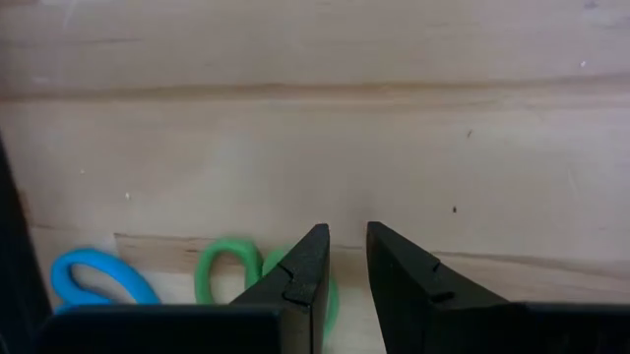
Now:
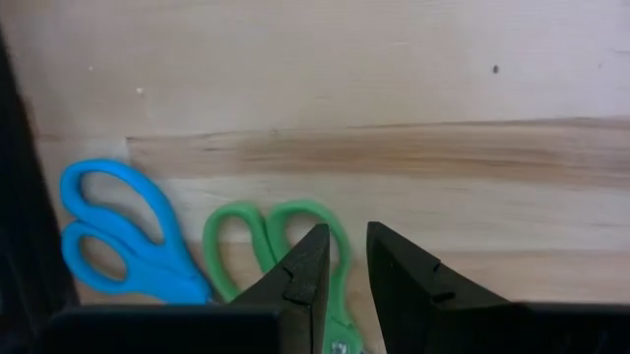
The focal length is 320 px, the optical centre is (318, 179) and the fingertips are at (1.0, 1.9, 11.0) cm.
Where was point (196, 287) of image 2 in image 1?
out of view
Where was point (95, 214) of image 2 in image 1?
[84, 297]
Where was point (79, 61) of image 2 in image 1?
[72, 164]
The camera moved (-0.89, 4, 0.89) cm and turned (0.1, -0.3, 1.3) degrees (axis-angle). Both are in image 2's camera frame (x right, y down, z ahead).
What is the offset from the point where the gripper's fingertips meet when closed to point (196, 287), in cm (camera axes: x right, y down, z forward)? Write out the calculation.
In image 1: out of view, so can't triangulate
Depth: about 12.6 cm
Right of the camera = (x - centre x) * depth / focal length = (196 - 318) * 12.6 / 320 = -4.8 cm
Down from the camera = (y - centre y) * depth / focal length = (287 - 179) * 12.6 / 320 = 4.3 cm
Offset = (right, down, depth) - fingertips = (-4.8, 4.3, 12.6) - (1.0, 1.9, 11.0) = (-5.8, 2.4, 1.6) cm
Between the fingers? no
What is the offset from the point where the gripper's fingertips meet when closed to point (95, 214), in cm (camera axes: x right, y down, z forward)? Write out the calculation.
In image 1: (84, 297)
Lens distortion: small
Without the rotation = (84, 297) rotated by (-0.1, 0.3, -1.3) degrees = (89, 302)
Parallax in y = 302 - 214 = 88 px
Pixels from centre = 302 - 179 = 123 px
Depth = (focal length * move down - pixels from centre * move ahead) / parallax = (320 * 4 - 123 * 0.89) / 88 = (1280 - 109.47) / 88 = 1170.53 / 88 = 13.3 cm
Right of the camera = (x - centre x) * depth / focal length = (95 - 318) * 13.3 / 320 = -9.3 cm
Down from the camera = (y - centre y) * depth / focal length = (214 - 179) * 13.3 / 320 = 1.5 cm
Offset = (right, down, depth) - fingertips = (-9.3, 1.5, 13.3) - (1.0, 1.9, 11.0) = (-10.3, -0.4, 2.3) cm
Between the fingers? no
